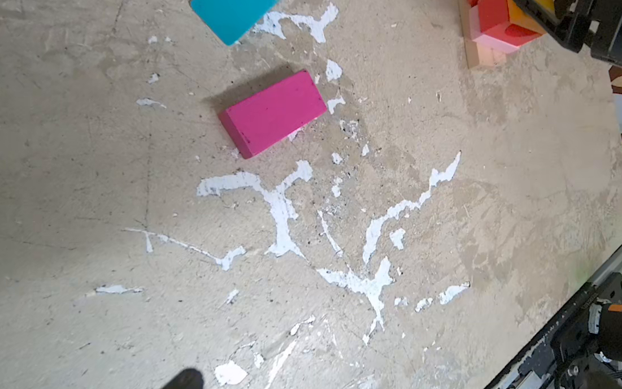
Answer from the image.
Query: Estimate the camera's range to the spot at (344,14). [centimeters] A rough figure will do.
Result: 29
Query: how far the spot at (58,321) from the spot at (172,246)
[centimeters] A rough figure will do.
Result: 5
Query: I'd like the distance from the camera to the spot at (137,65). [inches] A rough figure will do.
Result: 9
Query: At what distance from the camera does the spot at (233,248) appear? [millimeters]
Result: 237
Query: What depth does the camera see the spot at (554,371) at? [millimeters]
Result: 380
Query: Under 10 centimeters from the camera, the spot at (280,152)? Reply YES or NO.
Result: NO.
